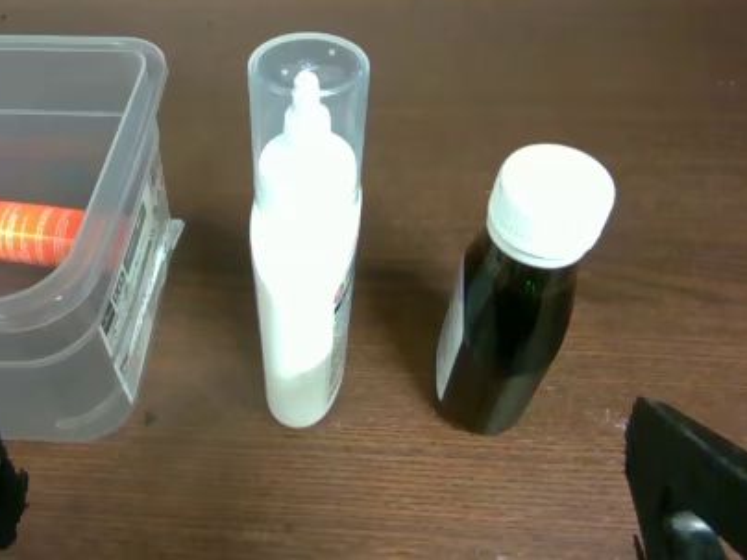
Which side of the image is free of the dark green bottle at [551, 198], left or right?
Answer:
left
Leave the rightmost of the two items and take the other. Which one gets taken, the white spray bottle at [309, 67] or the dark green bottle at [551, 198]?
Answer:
the white spray bottle
